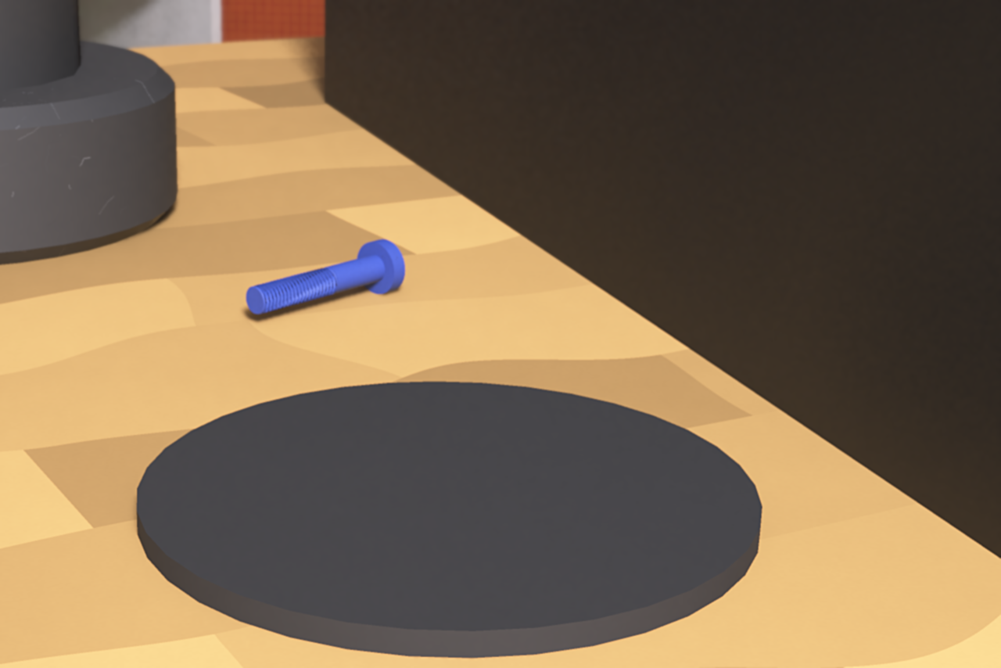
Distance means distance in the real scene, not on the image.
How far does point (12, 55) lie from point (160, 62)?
0.758 feet

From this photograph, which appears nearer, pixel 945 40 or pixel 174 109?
pixel 945 40

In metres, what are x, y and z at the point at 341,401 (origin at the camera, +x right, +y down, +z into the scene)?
(-0.028, 0.012, 0.326)

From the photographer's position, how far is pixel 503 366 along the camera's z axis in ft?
1.177

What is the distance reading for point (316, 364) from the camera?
1.170 ft

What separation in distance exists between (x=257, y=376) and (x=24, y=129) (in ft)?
0.307

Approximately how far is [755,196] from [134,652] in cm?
15.1

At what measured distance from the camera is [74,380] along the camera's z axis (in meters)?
0.344

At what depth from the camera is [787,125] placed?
12.96 inches

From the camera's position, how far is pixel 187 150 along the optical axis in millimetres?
523

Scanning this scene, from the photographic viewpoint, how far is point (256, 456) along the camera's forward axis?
301 millimetres

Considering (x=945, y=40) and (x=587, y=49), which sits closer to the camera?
(x=945, y=40)

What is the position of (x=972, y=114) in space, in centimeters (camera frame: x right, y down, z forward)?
(7.0, -3.3, 27.9)

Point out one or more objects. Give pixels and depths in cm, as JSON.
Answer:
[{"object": "bolt", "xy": [365, 271], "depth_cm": 39.3}]

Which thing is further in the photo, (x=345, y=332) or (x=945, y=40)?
(x=345, y=332)

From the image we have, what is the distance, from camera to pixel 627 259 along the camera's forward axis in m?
0.395

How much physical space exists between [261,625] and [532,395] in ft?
0.302

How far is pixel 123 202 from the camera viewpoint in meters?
0.426
